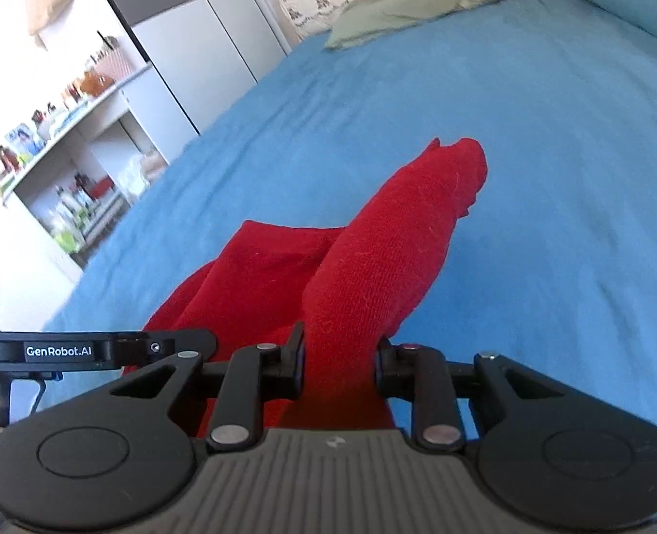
<question>What is the distance between the point at (563, 266) and the point at (129, 143), measured point to point, in cm?</question>
<answer>~160.8 cm</answer>
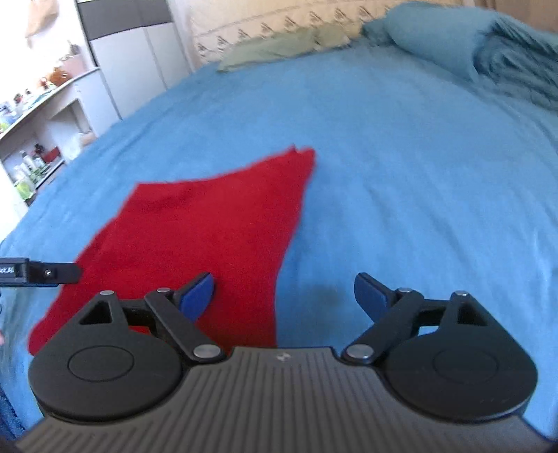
<question>What is the distance between the point at (328, 65) and the point at (215, 126), measured point to point, in cm?</question>
<answer>~52.4 cm</answer>
